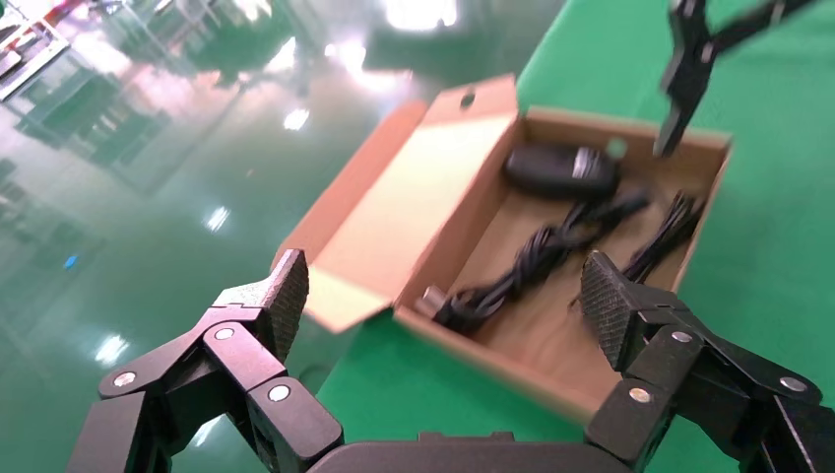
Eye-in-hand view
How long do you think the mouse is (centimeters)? about 10.3 cm
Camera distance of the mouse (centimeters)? about 38.5 cm
